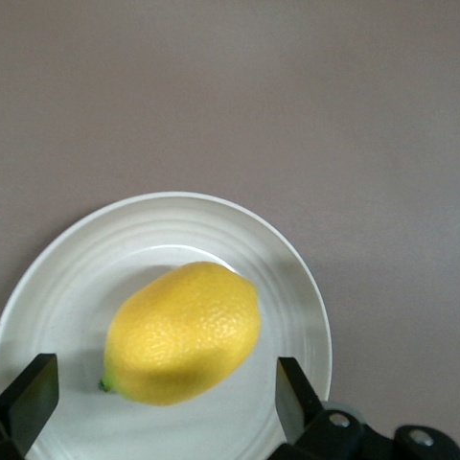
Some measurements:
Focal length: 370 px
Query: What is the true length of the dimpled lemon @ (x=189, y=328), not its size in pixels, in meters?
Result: It's about 0.092 metres long.
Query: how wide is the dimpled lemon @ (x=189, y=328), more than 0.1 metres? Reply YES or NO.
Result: NO
